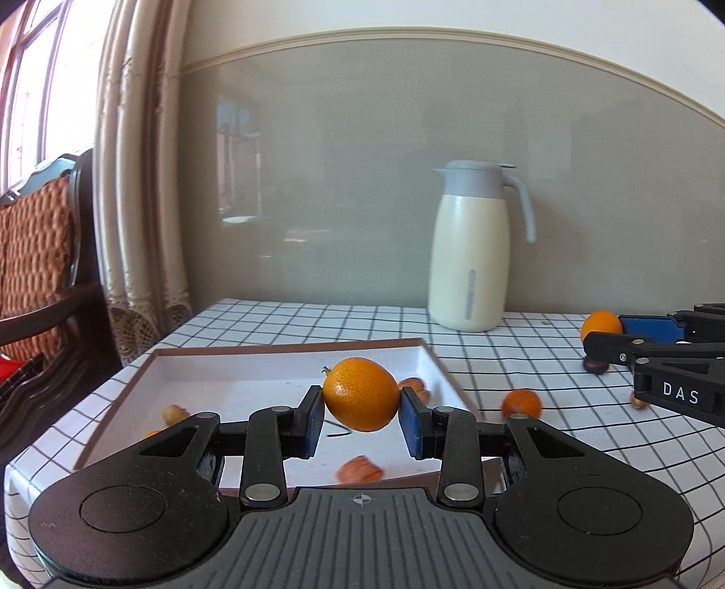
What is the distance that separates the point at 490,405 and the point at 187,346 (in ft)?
1.43

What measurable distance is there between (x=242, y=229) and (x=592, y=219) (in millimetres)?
733

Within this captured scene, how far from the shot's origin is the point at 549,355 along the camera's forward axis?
0.45 m

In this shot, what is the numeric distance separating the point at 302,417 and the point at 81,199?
2.702ft

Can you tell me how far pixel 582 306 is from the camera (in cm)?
61.9

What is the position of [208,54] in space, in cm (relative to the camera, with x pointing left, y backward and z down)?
(35.5, -55.0, -59.5)

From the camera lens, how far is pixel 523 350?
0.47m

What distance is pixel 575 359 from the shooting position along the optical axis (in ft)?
1.42

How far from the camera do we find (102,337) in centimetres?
62.6

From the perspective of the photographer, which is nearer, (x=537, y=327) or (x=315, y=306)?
(x=537, y=327)

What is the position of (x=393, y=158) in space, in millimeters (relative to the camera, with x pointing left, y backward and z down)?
(-58, -588, -289)

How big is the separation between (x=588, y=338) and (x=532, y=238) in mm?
368

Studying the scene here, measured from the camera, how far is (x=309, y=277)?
682mm

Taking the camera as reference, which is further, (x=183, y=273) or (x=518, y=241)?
(x=183, y=273)

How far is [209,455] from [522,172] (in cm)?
66.7

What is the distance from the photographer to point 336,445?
11.49 inches

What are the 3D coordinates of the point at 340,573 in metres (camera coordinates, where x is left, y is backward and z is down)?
(0.003, -0.041, 0.040)

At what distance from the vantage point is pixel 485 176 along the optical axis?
1.517 ft

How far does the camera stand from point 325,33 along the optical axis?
1.681 ft

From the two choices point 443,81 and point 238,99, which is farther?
point 238,99

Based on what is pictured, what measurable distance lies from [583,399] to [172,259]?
76.1cm
